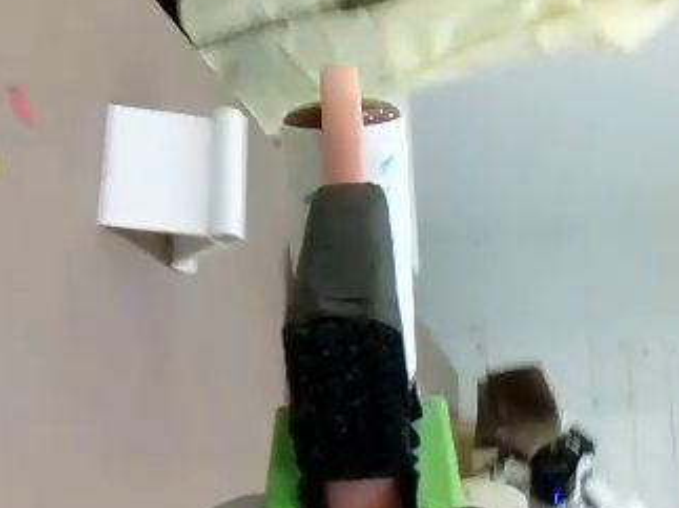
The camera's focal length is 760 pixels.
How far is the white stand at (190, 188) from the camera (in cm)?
60.5
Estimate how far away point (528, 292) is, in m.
4.098
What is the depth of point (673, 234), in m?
3.921
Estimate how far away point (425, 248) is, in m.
4.339
